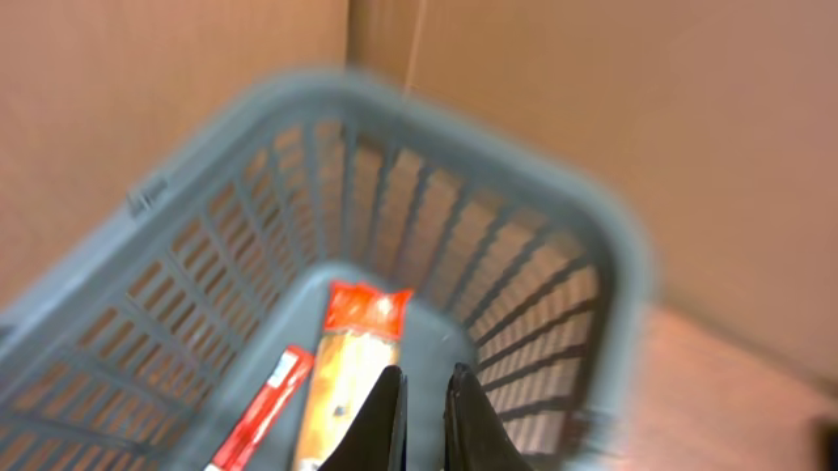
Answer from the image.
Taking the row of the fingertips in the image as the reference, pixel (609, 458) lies below it.
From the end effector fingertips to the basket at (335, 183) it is 327 millimetres.
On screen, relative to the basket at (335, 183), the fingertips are lower.
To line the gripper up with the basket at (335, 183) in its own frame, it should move 80 millimetres to the left and 59 millimetres down.
